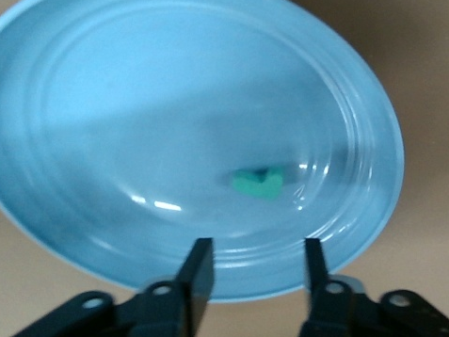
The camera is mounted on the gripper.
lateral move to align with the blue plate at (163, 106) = Left 1.7 inches.
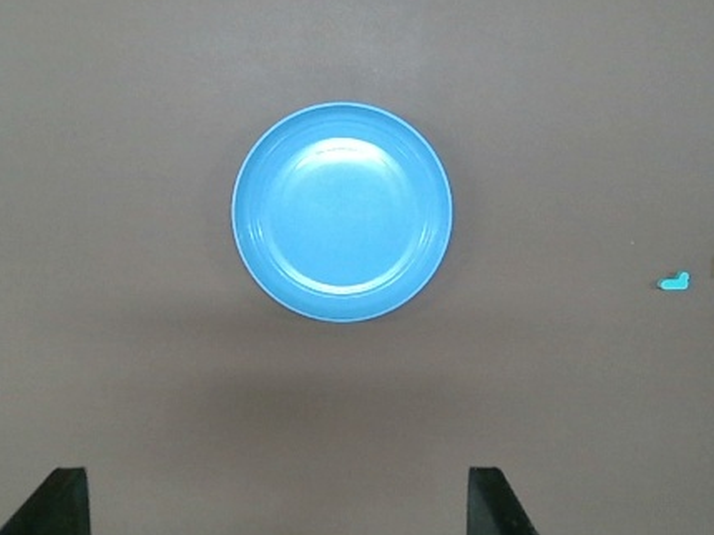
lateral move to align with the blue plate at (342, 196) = Right 1.2 inches.
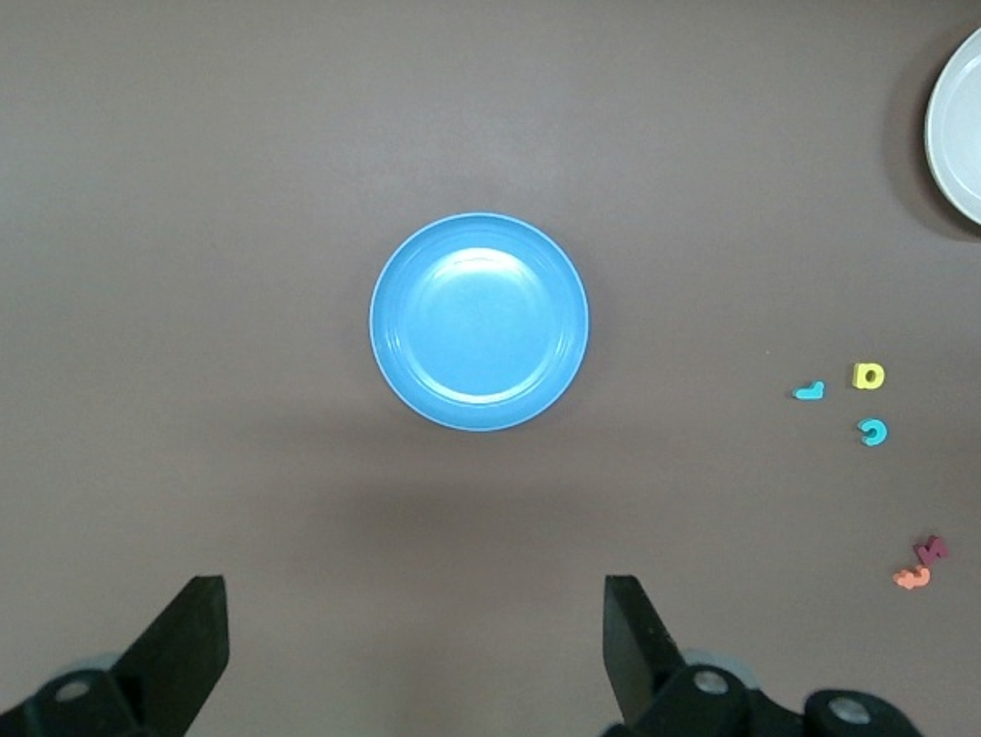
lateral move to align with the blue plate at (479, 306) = Right 1.2 inches.
